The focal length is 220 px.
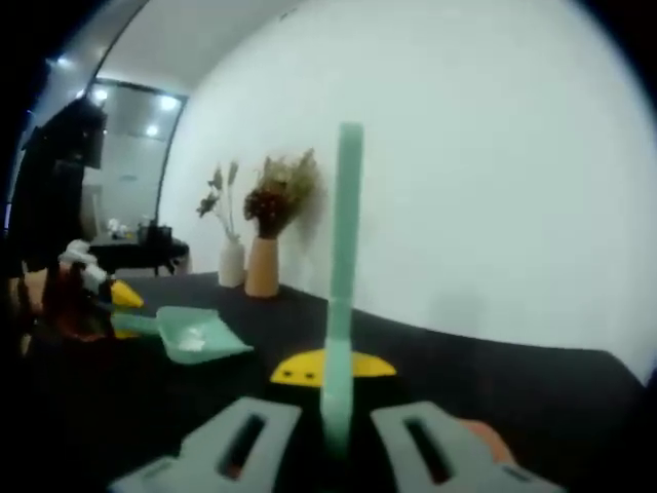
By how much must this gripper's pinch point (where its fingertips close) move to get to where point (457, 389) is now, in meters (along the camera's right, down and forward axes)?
(0.144, 0.130, 0.074)

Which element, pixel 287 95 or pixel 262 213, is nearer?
pixel 262 213

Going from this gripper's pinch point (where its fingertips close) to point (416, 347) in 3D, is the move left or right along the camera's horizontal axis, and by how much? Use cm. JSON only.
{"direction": "right", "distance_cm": 12.4}

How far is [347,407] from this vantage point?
0.198 ft

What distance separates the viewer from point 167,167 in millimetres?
1570

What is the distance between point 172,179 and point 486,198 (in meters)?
2.065

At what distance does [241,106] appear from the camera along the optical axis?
81.6 centimetres

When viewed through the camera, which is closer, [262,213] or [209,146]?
[262,213]

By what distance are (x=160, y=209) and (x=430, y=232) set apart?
2338 millimetres

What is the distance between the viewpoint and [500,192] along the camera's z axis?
32.9 centimetres

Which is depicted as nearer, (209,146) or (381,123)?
(381,123)

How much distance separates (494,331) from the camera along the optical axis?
13.08 inches

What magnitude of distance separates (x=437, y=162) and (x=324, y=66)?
1.781 ft

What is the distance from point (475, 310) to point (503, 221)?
7.39 inches

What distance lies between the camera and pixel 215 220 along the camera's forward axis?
883 mm

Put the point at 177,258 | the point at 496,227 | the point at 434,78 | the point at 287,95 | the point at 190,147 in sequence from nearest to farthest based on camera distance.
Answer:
the point at 496,227 → the point at 434,78 → the point at 287,95 → the point at 177,258 → the point at 190,147

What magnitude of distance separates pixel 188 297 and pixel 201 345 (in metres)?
0.211

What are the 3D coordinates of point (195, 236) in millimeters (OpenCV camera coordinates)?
(-801, -60, 1026)

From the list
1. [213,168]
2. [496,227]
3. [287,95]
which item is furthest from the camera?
[213,168]

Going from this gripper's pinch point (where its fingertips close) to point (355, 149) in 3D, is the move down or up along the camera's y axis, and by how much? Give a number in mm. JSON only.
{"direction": "up", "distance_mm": 90}

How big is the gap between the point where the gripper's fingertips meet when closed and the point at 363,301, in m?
0.377

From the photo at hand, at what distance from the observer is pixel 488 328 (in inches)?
13.41

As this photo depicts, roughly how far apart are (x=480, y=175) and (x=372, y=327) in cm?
38.1

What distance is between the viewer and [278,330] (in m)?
0.341

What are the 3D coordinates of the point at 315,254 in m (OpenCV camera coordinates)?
(-0.057, 0.018, 0.568)

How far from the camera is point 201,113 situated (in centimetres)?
115.4

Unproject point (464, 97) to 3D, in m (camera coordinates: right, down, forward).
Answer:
(0.297, -0.351, 0.345)
